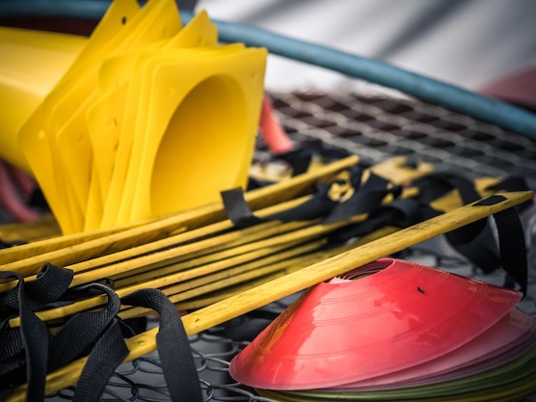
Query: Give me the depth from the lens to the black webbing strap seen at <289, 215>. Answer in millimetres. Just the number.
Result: 947
